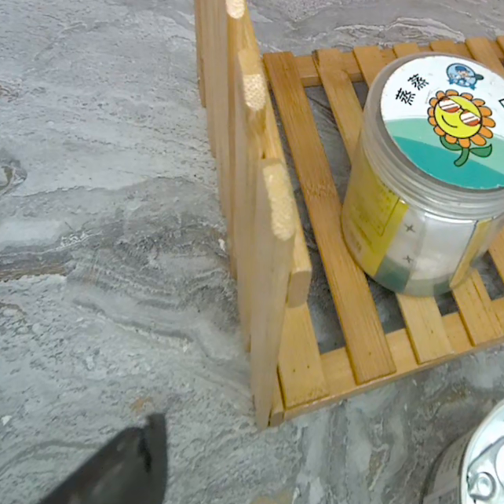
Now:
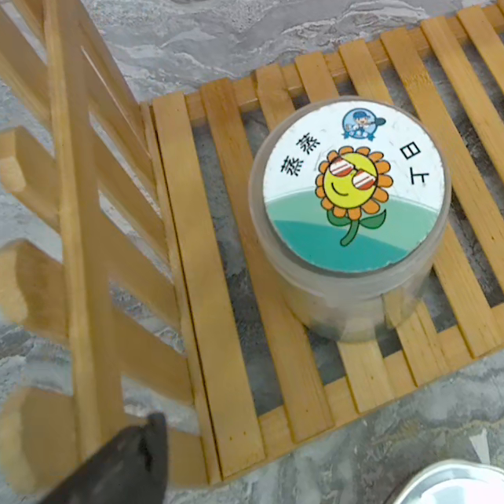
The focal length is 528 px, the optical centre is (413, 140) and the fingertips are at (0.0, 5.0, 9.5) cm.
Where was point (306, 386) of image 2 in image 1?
[369, 331]
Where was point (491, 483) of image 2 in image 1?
out of view
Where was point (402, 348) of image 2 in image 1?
[458, 310]
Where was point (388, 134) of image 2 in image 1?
[487, 87]
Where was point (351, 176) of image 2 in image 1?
[458, 113]
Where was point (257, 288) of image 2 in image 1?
[320, 240]
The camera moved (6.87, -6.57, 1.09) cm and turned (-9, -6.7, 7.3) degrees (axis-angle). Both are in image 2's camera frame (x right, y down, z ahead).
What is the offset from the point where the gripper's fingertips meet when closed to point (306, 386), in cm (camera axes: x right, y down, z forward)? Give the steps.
Same point in image 1: (369, 331)
Lens distortion: small
With the camera's turn undone = (369, 331) rotated by (9, 6.7, -7.3) degrees = (450, 242)
Disparity in x = 450 - 306 = 144 px
Pixels from centre = 450 - 413 = 37 px
Depth = (focal length × move right - pixels from centre × move ahead) / disparity = (528 × 6.87 - 37 × 1.09) / 144 = (3627.36 - 40.33) / 144 = 3587.03 / 144 = 24.9 cm
Right of the camera ≈ -5.0 cm
Down from the camera ≈ 10.8 cm
From the fingertips = (right, down, depth) - fingertips = (-5.0, 10.8, 24.9) - (0.0, 5.0, 9.5) = (-5.0, 5.8, 15.4) cm
Would closing now pinch that exact spot? no
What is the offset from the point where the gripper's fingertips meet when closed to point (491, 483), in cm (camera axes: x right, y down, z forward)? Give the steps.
Same point in image 1: out of view, so can't triangulate
Estimated depth ≈ 20.8 cm
Right of the camera ≈ 3.1 cm
Down from the camera ≈ 12.6 cm
From the fingertips = (right, down, depth) - fingertips = (3.1, 12.6, 20.8) - (0.0, 5.0, 9.5) = (3.1, 7.6, 11.3) cm
Would closing now pinch that exact spot? no
